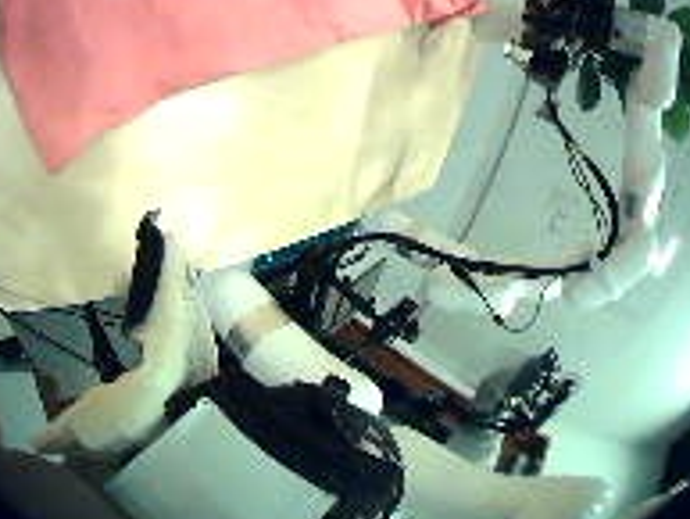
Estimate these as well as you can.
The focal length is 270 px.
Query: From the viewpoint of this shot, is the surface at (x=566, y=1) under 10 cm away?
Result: Nope
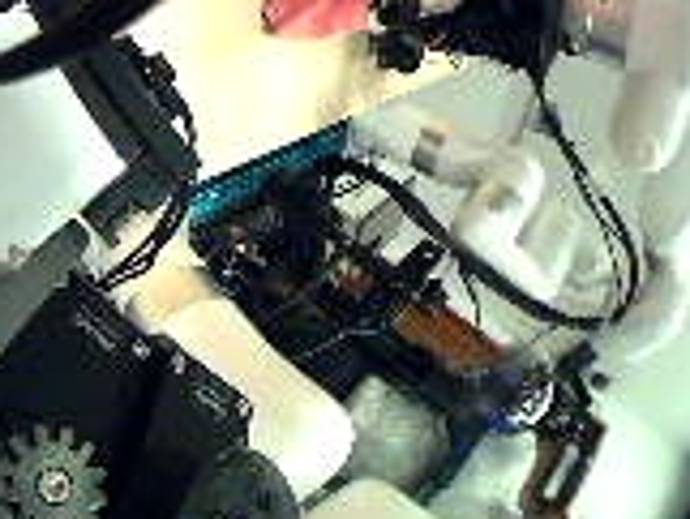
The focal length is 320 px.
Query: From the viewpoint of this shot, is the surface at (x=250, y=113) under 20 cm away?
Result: Nope
